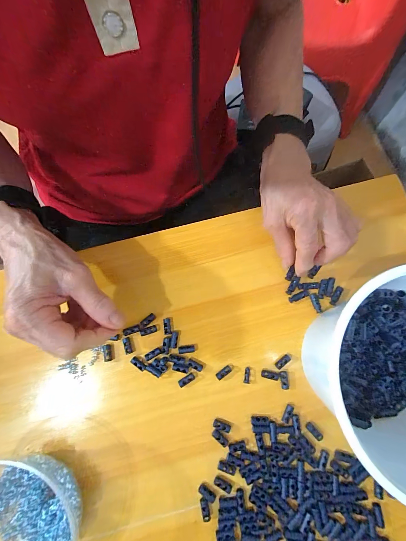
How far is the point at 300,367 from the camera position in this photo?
278 mm

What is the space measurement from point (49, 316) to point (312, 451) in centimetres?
28.7

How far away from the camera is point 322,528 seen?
24.4 centimetres

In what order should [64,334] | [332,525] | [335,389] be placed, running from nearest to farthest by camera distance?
[335,389], [64,334], [332,525]

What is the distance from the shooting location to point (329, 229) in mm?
239

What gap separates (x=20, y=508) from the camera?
24.3cm

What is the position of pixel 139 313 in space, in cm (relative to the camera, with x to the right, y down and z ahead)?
(-7.3, 4.9, 28.7)

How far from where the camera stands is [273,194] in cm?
26.0

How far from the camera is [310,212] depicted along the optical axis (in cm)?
23.1

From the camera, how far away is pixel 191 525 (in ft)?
0.82

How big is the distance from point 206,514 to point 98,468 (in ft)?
0.39

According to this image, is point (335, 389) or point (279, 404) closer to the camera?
point (335, 389)

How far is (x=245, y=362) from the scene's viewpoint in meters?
0.28

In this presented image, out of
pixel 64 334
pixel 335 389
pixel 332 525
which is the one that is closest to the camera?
pixel 335 389

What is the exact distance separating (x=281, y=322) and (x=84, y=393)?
237 millimetres

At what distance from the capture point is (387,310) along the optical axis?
23.3 centimetres

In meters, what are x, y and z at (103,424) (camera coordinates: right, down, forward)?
(-0.110, 0.169, 0.272)

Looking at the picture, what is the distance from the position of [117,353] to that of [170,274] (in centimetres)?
10.8

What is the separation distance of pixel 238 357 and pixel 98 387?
0.16 m

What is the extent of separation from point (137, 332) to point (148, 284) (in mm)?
56

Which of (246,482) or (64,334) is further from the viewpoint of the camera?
(246,482)

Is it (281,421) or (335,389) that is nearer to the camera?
(335,389)

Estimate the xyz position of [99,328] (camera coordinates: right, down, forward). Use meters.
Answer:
(-0.091, 0.051, 0.218)
